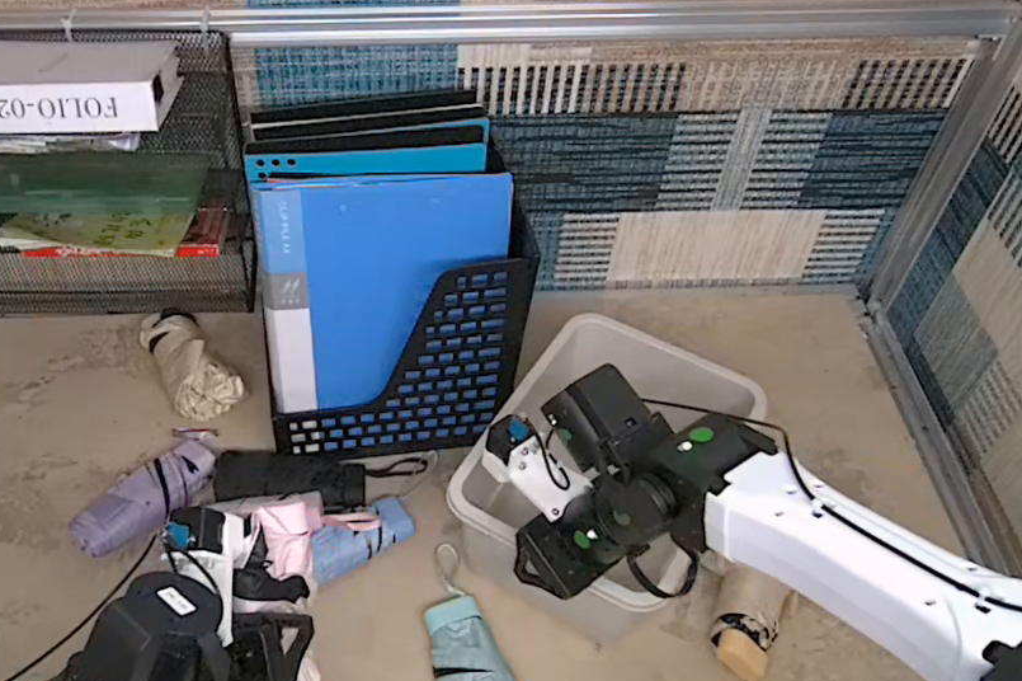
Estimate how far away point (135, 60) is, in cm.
87.2
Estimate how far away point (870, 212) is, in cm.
118.8
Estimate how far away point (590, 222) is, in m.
1.194
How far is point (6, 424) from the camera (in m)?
1.130
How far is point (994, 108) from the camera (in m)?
1.027
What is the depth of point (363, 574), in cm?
98.0
